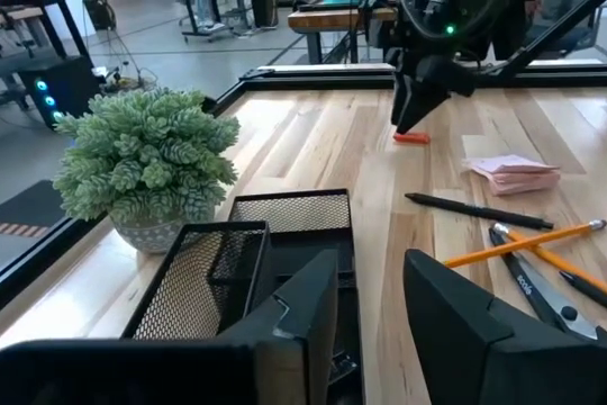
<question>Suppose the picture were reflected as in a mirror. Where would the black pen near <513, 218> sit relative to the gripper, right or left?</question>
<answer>left</answer>
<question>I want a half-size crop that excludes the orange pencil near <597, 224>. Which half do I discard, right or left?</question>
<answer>right</answer>
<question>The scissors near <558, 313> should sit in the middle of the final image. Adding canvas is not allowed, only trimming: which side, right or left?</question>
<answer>left</answer>
